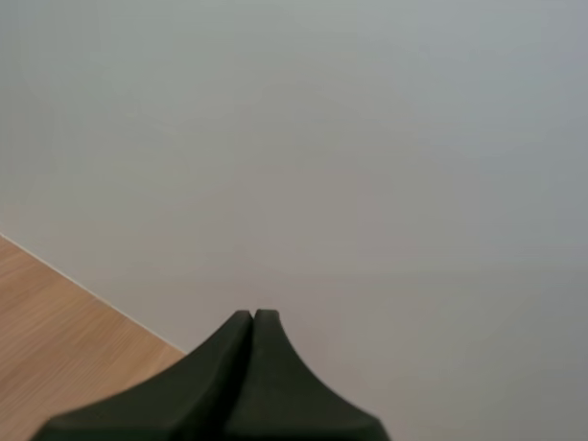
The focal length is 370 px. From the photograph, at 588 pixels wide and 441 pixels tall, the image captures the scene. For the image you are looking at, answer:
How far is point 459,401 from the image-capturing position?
1.231 feet

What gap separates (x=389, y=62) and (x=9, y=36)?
0.387 m

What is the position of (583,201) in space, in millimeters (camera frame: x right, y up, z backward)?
(201, 13, -253)

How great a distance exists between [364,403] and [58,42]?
503mm

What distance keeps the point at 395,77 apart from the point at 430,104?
1.22 inches

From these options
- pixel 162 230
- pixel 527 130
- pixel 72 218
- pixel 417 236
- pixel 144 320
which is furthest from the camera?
pixel 144 320

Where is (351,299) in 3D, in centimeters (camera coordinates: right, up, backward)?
(5.8, -7.9, -37.0)

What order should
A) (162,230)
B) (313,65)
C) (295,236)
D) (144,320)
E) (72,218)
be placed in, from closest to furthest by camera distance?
1. (313,65)
2. (295,236)
3. (162,230)
4. (72,218)
5. (144,320)

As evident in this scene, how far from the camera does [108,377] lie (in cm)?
47.5

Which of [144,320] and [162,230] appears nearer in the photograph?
[162,230]

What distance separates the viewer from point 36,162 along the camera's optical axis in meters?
0.470

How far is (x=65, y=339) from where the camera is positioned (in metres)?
0.497

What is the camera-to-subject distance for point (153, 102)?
0.352 m

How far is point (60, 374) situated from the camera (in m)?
0.460

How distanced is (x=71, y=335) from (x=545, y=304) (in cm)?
55.5

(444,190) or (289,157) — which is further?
(289,157)

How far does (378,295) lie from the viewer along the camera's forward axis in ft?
1.167

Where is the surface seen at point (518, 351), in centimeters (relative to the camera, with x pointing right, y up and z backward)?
(20.0, -11.7, -32.4)

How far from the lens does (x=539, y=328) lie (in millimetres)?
307

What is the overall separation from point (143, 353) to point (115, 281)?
10.8 centimetres

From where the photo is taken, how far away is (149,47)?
327mm

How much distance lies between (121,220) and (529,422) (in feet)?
1.617

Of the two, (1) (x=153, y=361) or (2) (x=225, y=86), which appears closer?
(2) (x=225, y=86)
